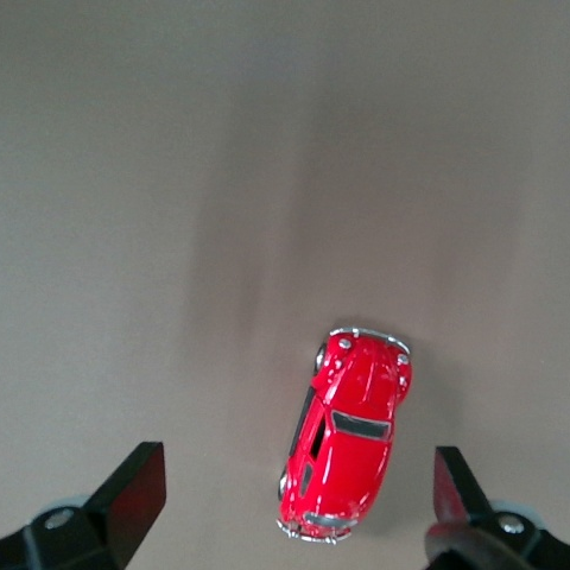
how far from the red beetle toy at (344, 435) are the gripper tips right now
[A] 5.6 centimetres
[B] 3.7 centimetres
[B] 3.7 centimetres
